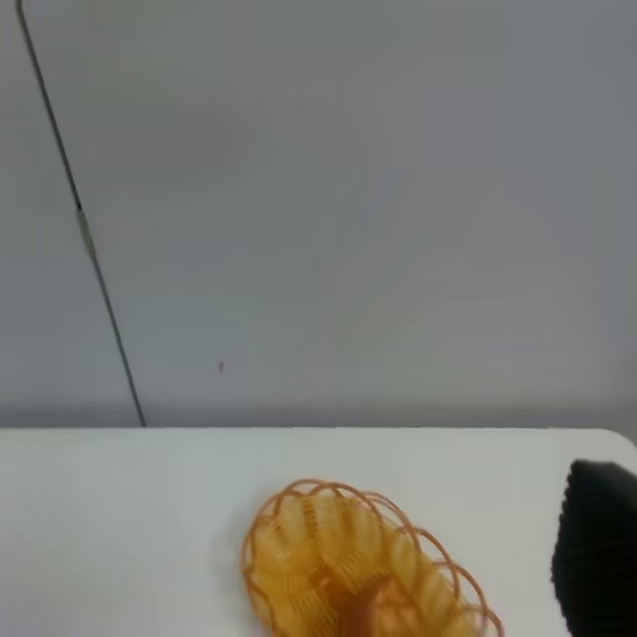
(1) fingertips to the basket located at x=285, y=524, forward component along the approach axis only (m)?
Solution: Around 0.357 m.
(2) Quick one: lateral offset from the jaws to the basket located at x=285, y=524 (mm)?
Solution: Right by 30 mm.
